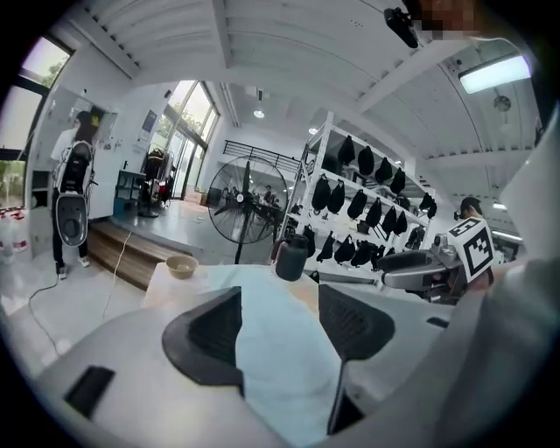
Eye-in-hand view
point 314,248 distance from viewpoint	104 centimeters
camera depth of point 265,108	467 centimeters
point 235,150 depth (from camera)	632 centimeters
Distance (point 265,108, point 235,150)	266 centimeters
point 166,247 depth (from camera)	144 centimeters
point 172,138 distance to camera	304 centimeters
